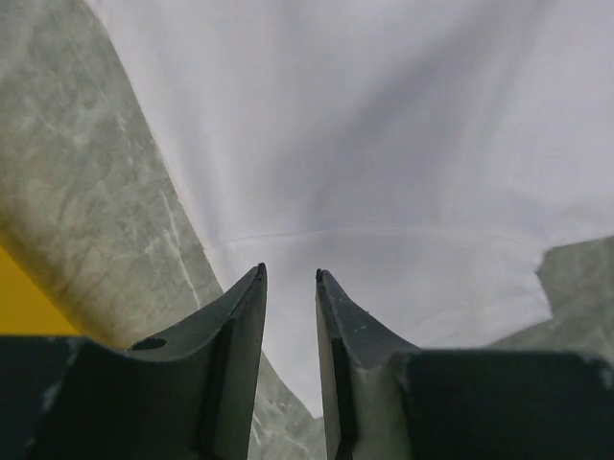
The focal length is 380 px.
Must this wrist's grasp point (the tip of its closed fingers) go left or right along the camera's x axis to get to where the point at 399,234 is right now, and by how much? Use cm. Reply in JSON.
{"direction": "right", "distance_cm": 5.9}

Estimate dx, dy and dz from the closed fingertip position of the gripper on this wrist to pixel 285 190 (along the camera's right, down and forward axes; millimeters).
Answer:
(-5, -41, 58)

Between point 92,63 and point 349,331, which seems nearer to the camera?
point 349,331

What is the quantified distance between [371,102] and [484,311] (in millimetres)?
141

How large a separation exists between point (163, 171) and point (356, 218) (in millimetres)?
110

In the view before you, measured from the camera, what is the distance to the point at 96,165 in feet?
0.68

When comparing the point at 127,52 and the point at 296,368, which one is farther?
the point at 296,368

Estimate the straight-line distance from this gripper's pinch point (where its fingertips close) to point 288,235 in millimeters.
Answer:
67

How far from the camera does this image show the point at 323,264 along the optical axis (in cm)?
22.0

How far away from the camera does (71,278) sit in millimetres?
227

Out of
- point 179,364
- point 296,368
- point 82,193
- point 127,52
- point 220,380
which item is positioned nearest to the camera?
point 179,364

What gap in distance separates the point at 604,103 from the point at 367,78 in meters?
0.12

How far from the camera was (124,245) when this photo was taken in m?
0.22

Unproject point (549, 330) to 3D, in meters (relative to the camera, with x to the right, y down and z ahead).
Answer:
(0.150, 0.060, 0.228)

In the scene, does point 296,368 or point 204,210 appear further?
point 296,368

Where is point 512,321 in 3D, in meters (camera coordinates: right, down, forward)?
(0.127, 0.054, 0.227)

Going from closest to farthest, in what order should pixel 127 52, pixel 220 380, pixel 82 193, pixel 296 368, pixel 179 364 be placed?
pixel 179 364, pixel 220 380, pixel 127 52, pixel 82 193, pixel 296 368

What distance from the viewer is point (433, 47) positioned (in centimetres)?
18.3

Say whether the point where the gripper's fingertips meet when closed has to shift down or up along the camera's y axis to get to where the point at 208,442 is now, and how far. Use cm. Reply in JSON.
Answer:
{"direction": "down", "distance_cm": 2.3}

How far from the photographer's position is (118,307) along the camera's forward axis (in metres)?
0.23

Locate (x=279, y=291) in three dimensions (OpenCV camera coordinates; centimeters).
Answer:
(-1.6, 3.6, 22.6)

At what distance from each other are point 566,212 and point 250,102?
0.598 feet

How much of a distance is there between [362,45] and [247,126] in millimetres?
70

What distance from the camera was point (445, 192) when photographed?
0.671ft

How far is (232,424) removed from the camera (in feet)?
0.28

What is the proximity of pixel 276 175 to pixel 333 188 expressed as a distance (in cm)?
3.2

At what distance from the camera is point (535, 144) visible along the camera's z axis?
0.20m
